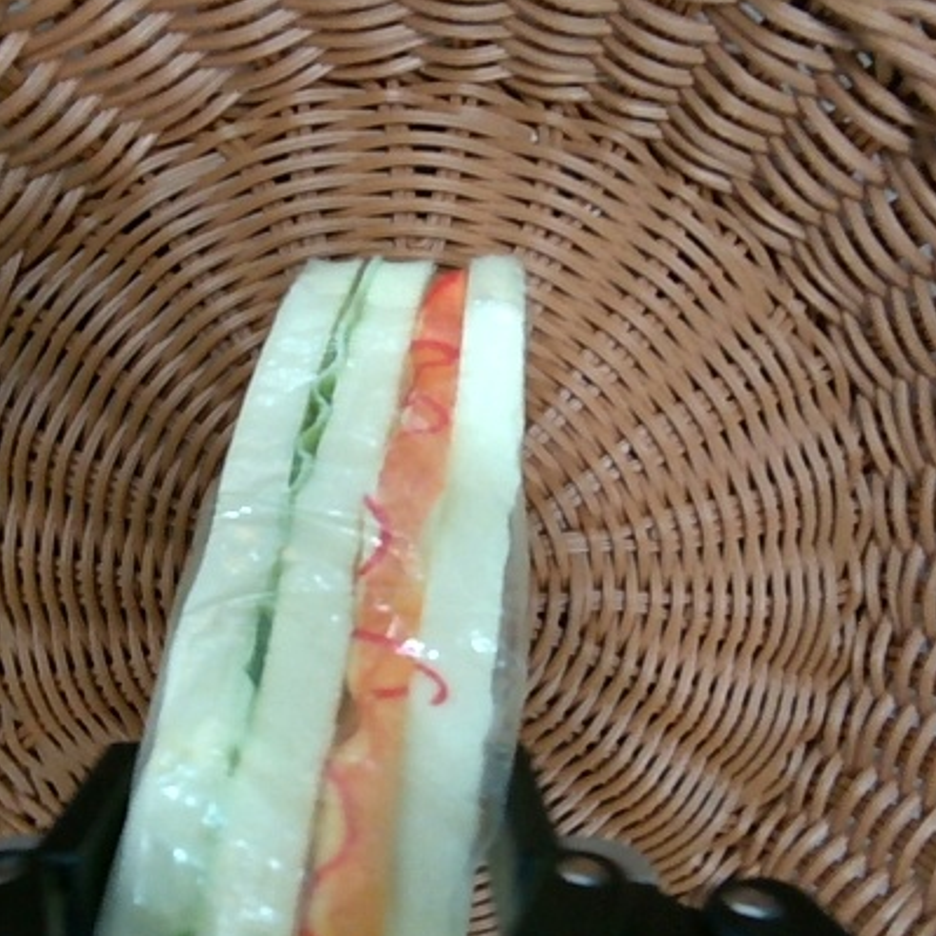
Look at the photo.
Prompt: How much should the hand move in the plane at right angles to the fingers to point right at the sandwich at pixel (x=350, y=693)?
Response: 0.6 cm right, 2.7 cm up

